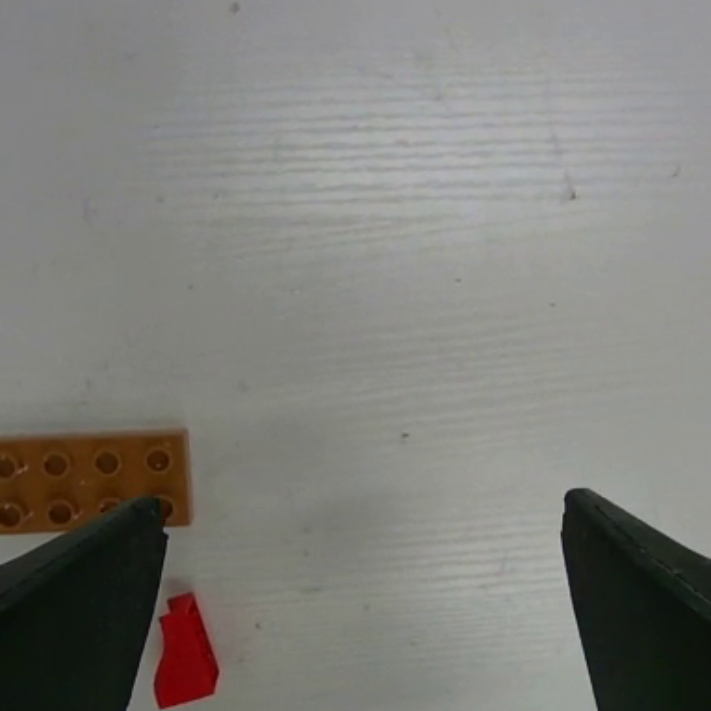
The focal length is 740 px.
- Which of the red lego located at (188,669) or the orange brick located at (52,483) sits with a smaller gap to the image's lower border?
- the red lego
- If you cut out the orange brick located at (52,483) and the red lego located at (188,669) and pasted them in a row keeping their left-to-right order, which would be leftmost, the red lego located at (188,669) or the orange brick located at (52,483)?
- the orange brick
- If the orange brick located at (52,483) tows the red lego located at (188,669) behind it, which way is the pair heading in the image, right or left?
- left
